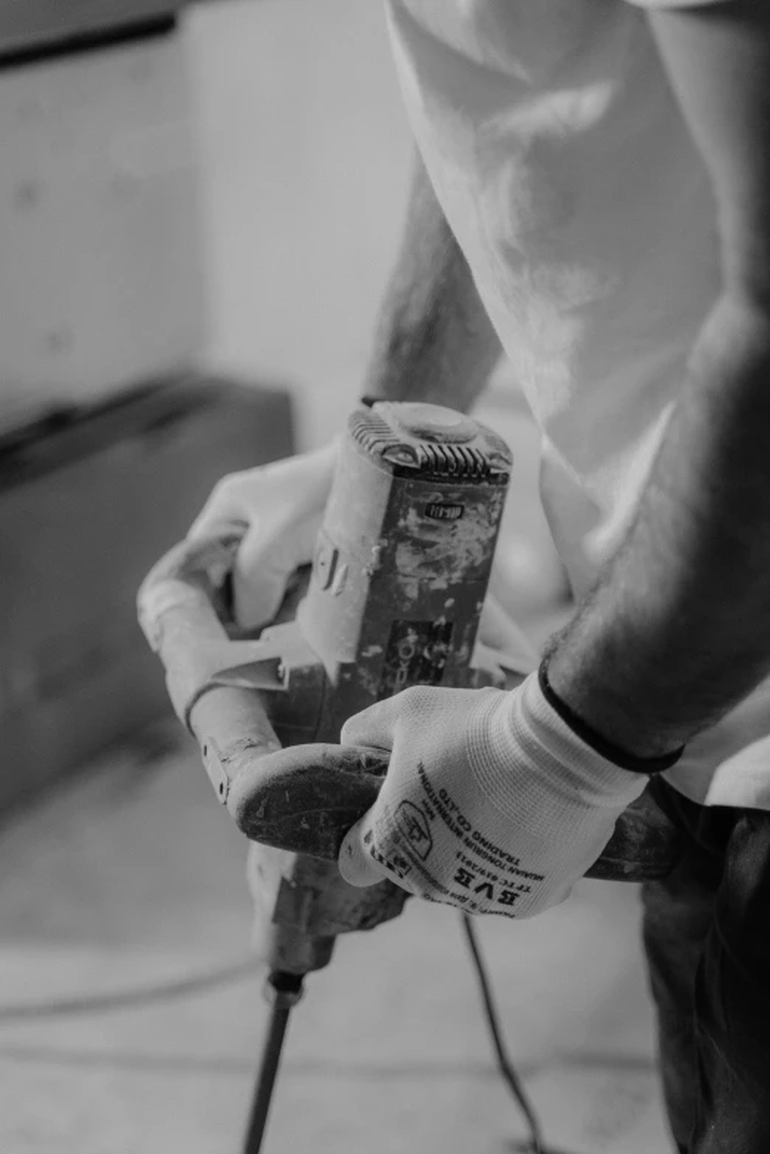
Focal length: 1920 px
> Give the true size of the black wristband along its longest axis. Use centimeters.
7.7
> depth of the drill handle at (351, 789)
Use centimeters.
101.0
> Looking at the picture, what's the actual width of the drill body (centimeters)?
11.6
